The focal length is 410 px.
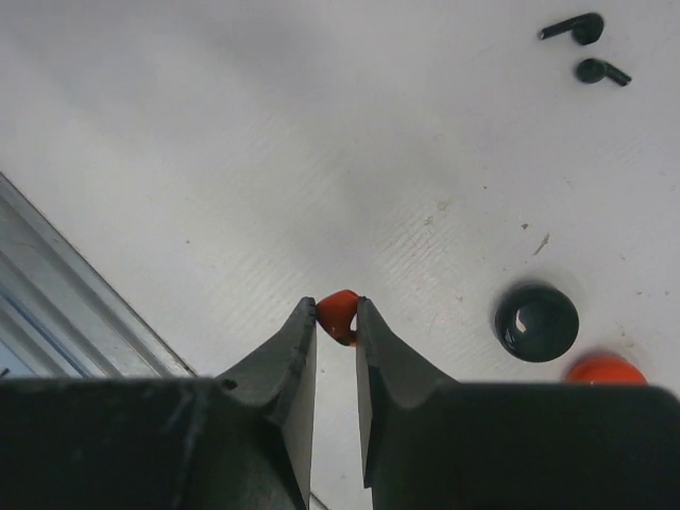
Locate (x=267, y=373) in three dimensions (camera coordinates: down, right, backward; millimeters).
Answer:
(23, -15, -81)

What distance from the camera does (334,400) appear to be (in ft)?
0.938

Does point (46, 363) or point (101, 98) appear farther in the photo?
point (46, 363)

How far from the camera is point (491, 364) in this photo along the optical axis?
0.275 meters

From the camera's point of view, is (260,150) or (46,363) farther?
(46,363)

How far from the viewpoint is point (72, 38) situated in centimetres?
25.6

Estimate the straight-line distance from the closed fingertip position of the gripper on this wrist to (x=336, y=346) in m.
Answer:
0.137

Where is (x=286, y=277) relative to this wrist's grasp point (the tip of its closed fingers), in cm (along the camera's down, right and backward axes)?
(-0.4, -3.5, -12.4)

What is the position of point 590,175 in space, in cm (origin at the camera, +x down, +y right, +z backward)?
(-5.0, 15.3, -25.2)

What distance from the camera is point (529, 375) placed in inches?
10.83

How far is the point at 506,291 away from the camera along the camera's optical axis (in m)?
0.267

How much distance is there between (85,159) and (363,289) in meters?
0.201

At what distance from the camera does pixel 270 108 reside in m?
0.257

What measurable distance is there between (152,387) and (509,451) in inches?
1.13

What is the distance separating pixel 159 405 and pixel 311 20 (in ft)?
0.865

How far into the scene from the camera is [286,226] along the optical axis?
10.55 inches

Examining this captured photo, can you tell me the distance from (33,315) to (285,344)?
0.281 metres

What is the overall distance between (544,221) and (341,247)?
0.422ft

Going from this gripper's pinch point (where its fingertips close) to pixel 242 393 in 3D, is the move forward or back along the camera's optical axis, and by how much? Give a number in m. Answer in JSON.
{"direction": "back", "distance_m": 0.081}

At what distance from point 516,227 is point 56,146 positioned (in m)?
0.302

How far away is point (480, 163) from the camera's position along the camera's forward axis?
0.255m

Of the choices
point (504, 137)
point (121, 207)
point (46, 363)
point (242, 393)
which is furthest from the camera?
point (46, 363)

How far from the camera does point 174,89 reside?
0.258 m

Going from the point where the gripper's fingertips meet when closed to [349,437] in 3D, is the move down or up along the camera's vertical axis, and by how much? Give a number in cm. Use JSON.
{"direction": "down", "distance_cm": 10.9}

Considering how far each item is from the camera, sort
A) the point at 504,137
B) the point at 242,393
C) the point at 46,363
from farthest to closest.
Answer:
the point at 46,363 > the point at 504,137 > the point at 242,393

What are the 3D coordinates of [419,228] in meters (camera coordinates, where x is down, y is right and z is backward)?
(-0.018, 0.049, -0.263)

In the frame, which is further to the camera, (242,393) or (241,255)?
(241,255)
